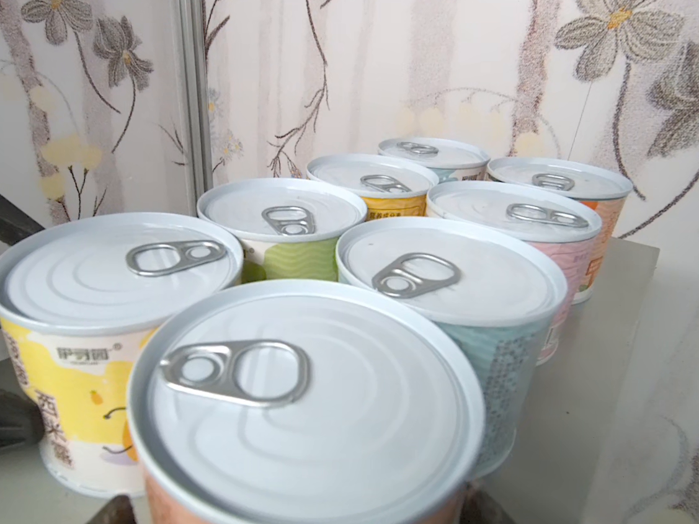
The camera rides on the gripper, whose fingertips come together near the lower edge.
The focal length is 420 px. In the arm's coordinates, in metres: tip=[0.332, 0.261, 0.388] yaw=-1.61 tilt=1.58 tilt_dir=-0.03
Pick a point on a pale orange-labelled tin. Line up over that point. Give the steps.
Pale orange-labelled tin: at (306, 414)
Where the gripper would land: (293, 521)
Offset right in the picture ~ 0.001 m
Offset up in the picture ~ 0.002 m
Picture right, in the arm's axes = (cos(yaw), sin(yaw)) = (cos(-1.61), sin(-1.61)) = (-0.039, -0.999)
Picture up, in the arm's axes = (-sin(yaw), cos(yaw)) = (0.999, -0.039)
Move = offset right * picture right + offset up * picture up = 0.001 * (-0.039, -0.999) + 0.002 * (0.999, -0.039) = (0.002, -0.001) m
Target = tip + move = (0.332, 0.261) + (0.002, -0.001) = (0.334, 0.260) m
Distance to move = sqrt(0.002**2 + (-0.001)**2) = 0.002 m
Lined up already (within 0.02 m)? 0.002 < 0.02, so yes
